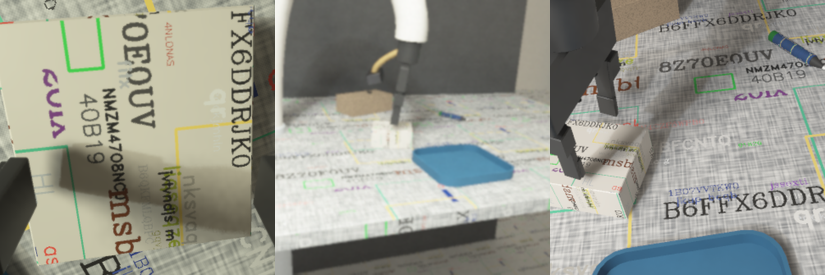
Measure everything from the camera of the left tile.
<question>What's the z-distance of pixel column 211, row 68 from the camera, in centimeters? No need to be exact.</question>
<answer>approx. 11 centimetres</answer>
<question>the depth at the box seen at column 131, row 127, in centimeters? No need to be exact.</question>
<answer>approx. 12 centimetres</answer>
<question>What's the z-distance of pixel column 224, row 223 from the camera, in centimeters? No need to be exact.</question>
<answer>approx. 14 centimetres</answer>
<question>Would you say pixel column 79, row 105 lies more than 5 centimetres from where the camera is?</question>
<answer>yes</answer>
<question>Pixel column 141, row 28 or pixel column 149, row 266: which one is farther away from the camera?</question>
<answer>pixel column 149, row 266</answer>
